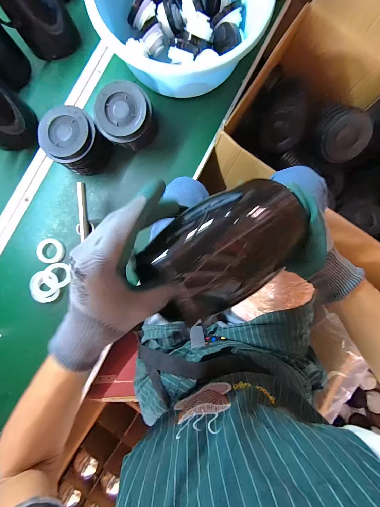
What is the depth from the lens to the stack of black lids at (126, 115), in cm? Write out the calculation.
Edges: (126, 79), (126, 148)
Real size parallel to the image plane: about 15.8 cm
Apparent size = 148 - 79 = 69 px
Focal length: about 220 px
Depth = focal length * real size / apparent size = 220 * 15.8 / 69 = 50.4 cm
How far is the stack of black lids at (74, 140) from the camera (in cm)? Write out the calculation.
Edges: (46, 113), (103, 170)
Real size parallel to the image plane: about 18.2 cm
Apparent size = sqrt((103 - 46)^2 + (170 - 113)^2) = 81 px
Depth = focal length * real size / apparent size = 220 * 18.2 / 81 = 49.4 cm
